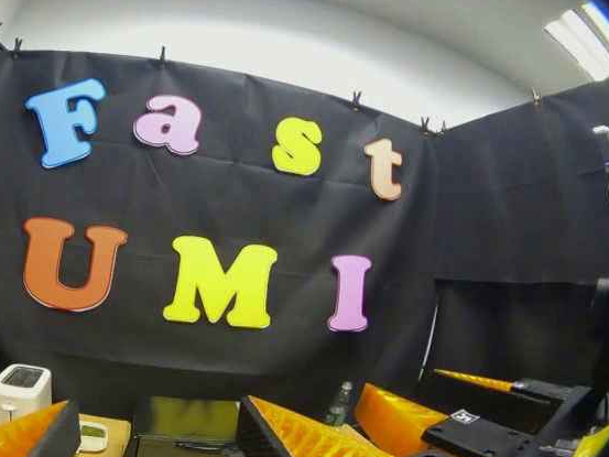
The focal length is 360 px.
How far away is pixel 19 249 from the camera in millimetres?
733

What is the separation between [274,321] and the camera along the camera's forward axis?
1.082 metres

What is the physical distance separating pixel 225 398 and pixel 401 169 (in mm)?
1153

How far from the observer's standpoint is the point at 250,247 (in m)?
1.099

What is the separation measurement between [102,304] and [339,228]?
81.5cm

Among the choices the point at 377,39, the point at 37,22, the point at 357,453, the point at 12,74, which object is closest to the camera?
the point at 357,453

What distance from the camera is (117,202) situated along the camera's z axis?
2.988 feet

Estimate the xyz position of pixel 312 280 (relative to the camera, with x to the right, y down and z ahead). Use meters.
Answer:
(0.030, 0.190, 1.160)

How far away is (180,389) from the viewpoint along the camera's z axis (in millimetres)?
892

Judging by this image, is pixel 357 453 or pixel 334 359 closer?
pixel 357 453

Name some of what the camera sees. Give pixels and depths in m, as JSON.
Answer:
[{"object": "small dish", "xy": [93, 437], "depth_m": 0.559}, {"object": "black electric oven", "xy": [189, 454], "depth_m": 0.472}]

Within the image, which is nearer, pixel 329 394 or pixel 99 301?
pixel 99 301

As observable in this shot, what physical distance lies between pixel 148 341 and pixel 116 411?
0.267 m

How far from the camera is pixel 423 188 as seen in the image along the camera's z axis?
1.411 metres

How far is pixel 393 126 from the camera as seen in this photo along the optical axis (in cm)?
143.7

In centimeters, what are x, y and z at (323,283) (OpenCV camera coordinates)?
(6.8, 20.3, 116.9)

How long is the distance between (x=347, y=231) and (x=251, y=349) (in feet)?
1.811

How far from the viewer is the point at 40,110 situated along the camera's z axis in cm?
81.1
